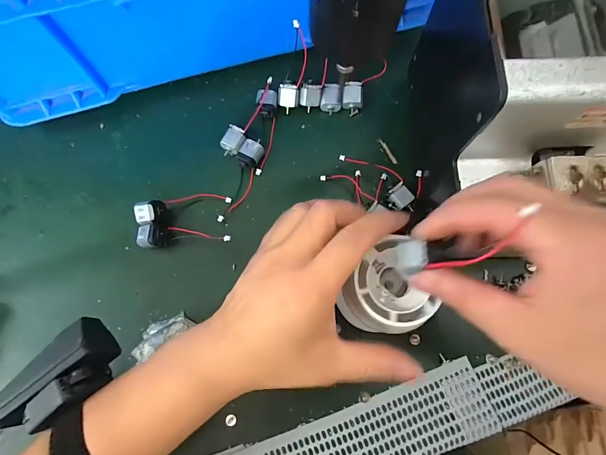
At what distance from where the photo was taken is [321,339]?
0.190m

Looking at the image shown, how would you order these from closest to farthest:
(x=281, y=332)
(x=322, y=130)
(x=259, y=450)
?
(x=281, y=332)
(x=259, y=450)
(x=322, y=130)

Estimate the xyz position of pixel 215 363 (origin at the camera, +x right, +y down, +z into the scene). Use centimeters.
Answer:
(-4.7, 7.3, 19.0)

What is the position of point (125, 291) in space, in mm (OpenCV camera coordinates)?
(-151, 54, 301)

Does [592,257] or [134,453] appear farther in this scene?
[134,453]

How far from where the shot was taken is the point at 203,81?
1.129ft

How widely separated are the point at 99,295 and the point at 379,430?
252 mm

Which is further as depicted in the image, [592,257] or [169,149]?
[169,149]

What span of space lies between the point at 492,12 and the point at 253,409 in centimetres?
30.3

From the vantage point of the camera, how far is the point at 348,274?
0.616ft

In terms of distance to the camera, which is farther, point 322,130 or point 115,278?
point 322,130

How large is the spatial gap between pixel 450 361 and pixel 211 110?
0.306 meters

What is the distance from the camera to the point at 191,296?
29.8 cm

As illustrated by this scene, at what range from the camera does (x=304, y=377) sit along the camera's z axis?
19.3cm

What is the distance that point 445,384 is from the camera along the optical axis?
0.891 ft

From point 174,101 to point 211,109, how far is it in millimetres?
38

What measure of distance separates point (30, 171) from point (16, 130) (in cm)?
4.1

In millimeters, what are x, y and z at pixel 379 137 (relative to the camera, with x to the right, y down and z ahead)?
(72, -84, 331)

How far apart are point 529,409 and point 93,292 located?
358 millimetres

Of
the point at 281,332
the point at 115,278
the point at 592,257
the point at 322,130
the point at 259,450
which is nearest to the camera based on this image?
the point at 592,257

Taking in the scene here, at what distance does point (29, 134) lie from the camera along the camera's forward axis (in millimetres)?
330

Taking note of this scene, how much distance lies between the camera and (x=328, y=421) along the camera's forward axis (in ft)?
0.880

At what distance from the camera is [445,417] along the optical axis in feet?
0.868
